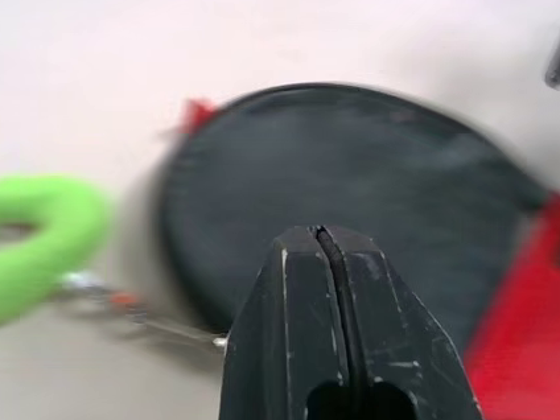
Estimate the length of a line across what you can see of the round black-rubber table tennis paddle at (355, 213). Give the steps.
Actual span ≈ 16.1 cm
Endpoints: (157, 198), (525, 226)
Span in pixels = √((525 - 157)² + (226 - 198)²) = 369 px
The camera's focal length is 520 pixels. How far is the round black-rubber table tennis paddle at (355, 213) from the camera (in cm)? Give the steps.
Distance = focal length × actual span / span in pixels = 520 × 16.1 / 369 = 22.7 cm
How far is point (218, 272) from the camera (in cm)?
18.5
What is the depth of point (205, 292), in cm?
18.3
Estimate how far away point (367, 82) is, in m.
0.335
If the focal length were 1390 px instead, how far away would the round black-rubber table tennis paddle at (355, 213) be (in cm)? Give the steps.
Distance = focal length × actual span / span in pixels = 1390 × 16.1 / 369 = 60.6 cm
